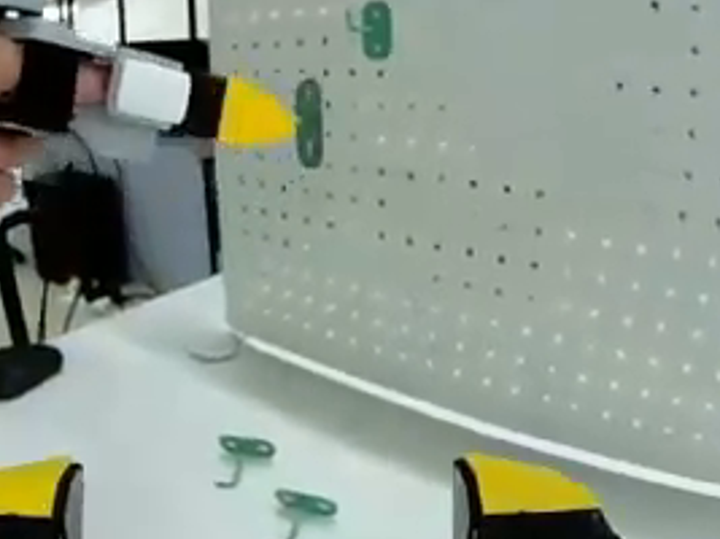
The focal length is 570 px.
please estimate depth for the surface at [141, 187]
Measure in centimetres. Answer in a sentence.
Its depth is about 241.4 cm.
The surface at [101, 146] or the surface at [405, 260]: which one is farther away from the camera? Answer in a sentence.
It's the surface at [405, 260].
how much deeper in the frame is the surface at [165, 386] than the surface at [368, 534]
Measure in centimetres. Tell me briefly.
16.0 cm, approximately.
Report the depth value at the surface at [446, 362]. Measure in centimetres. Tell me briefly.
46.3 cm from the camera.
